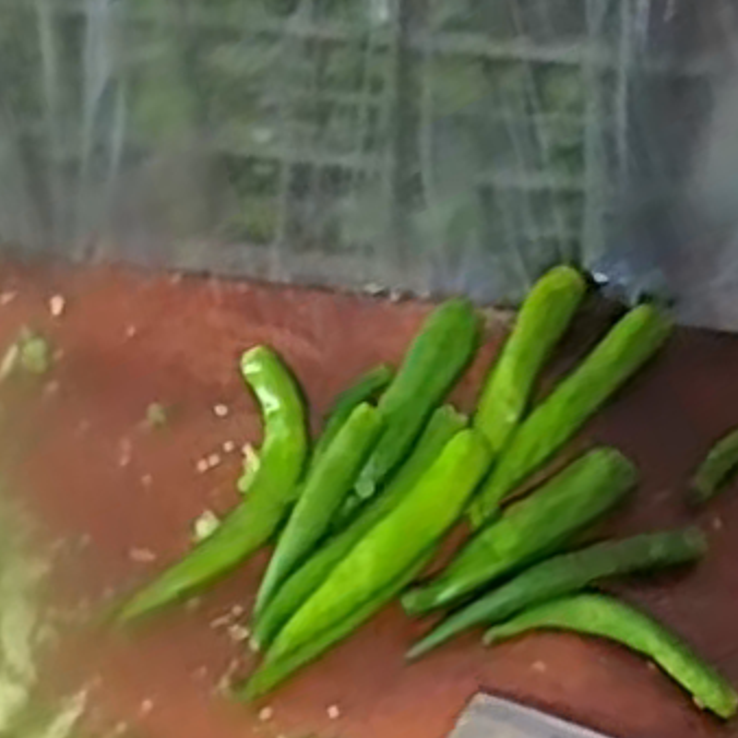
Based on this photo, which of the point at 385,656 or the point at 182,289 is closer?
the point at 385,656

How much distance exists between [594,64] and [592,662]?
0.231m

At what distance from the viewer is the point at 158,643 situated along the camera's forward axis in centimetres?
56.7

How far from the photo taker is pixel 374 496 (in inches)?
23.03

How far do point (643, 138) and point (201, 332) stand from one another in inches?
8.93

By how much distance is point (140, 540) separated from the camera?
592mm

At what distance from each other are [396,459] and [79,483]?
0.135 m

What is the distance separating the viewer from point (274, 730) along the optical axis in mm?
544

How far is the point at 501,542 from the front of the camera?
0.569 m

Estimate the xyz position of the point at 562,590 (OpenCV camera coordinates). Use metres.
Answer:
(0.079, 0.090, 0.574)

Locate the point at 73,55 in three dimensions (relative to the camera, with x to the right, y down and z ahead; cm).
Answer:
(-11.7, -12.3, 56.4)

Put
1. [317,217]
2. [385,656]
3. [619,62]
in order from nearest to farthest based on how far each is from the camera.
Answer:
1. [619,62]
2. [385,656]
3. [317,217]

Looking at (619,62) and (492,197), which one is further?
(492,197)

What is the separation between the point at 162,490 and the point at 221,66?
17.8 centimetres

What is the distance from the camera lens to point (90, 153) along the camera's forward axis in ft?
1.972

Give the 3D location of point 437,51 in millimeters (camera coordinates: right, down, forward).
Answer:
(26, -120, 543)

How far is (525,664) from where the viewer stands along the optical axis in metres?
0.559

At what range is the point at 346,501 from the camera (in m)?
0.581

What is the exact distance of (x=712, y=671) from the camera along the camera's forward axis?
0.554 meters

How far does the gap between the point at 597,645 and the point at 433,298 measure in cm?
17.9

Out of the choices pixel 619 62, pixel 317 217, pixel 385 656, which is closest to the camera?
pixel 619 62

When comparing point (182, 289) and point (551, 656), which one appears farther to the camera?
point (182, 289)

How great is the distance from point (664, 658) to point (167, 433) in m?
0.232
